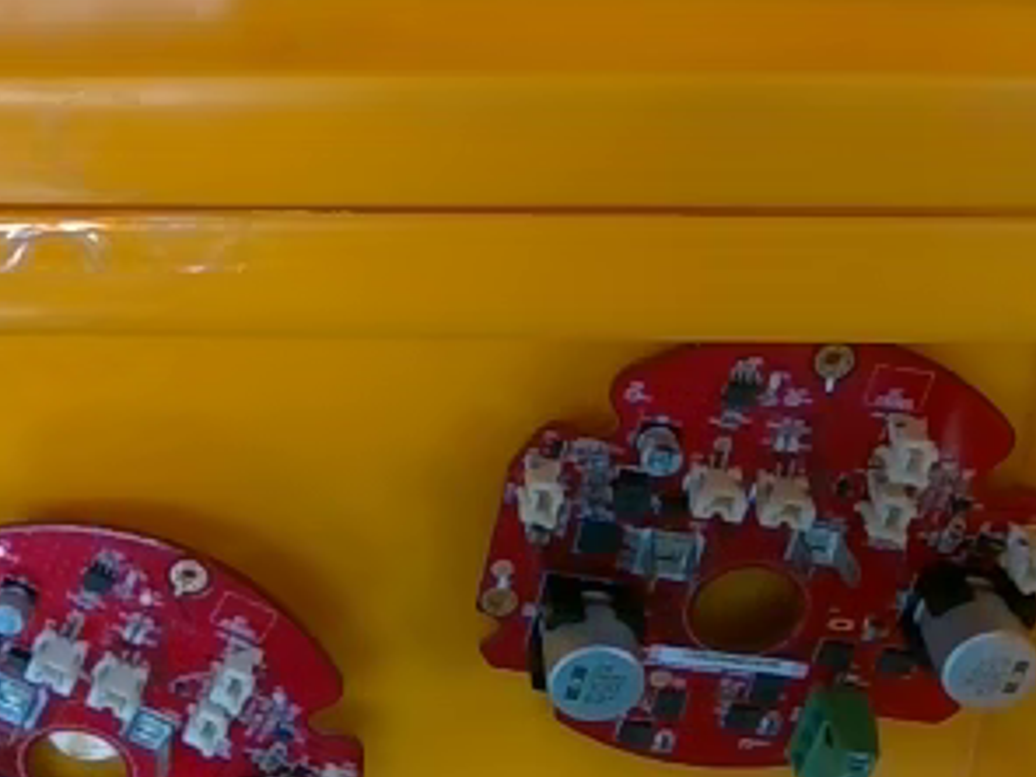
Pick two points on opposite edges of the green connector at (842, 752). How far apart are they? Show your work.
Real size ~ 1.4 cm
Endpoints: (797, 734), (872, 764)
Apparent size = sqrt((872 - 797)**2 + (764 - 734)**2) = 81 px
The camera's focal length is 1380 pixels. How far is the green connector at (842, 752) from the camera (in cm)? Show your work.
Distance from the camera = focal length * real size / apparent size = 1380 * 1.4 / 81 = 23.9 cm
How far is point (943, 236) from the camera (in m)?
0.154
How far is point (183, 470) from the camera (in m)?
0.234
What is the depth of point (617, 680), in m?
0.220
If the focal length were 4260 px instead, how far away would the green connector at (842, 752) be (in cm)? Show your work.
Distance from the camera = focal length * real size / apparent size = 4260 * 1.4 / 81 = 73.6 cm
